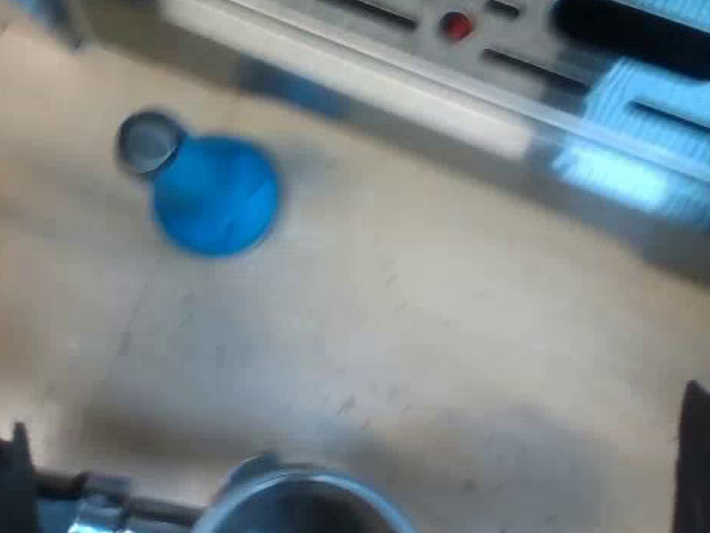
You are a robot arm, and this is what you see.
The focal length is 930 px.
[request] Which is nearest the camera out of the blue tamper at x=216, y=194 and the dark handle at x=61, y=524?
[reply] The dark handle
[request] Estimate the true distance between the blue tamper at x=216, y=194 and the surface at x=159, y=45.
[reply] Roughly 6.7 cm
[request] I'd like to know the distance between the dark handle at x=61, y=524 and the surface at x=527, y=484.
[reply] Roughly 15.9 cm
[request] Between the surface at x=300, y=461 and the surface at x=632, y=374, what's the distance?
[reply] Roughly 12.3 cm
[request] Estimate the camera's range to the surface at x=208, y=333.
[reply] Roughly 36.2 cm
